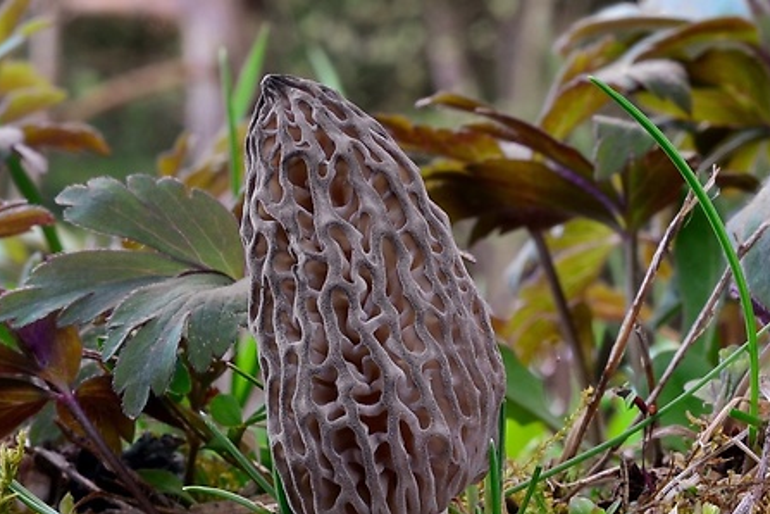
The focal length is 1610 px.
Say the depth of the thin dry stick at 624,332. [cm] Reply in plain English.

In this image, the depth of the thin dry stick at 624,332 is roughly 32.6 cm.

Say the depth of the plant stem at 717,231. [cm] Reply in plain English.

In this image, the depth of the plant stem at 717,231 is roughly 30.0 cm.

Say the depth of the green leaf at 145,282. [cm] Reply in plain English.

In this image, the depth of the green leaf at 145,282 is roughly 33.7 cm.

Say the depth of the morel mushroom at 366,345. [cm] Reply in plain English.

In this image, the depth of the morel mushroom at 366,345 is roughly 28.9 cm.

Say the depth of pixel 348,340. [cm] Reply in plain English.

In this image, the depth of pixel 348,340 is roughly 29.1 cm.

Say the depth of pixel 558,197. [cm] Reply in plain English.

In this image, the depth of pixel 558,197 is roughly 41.0 cm.

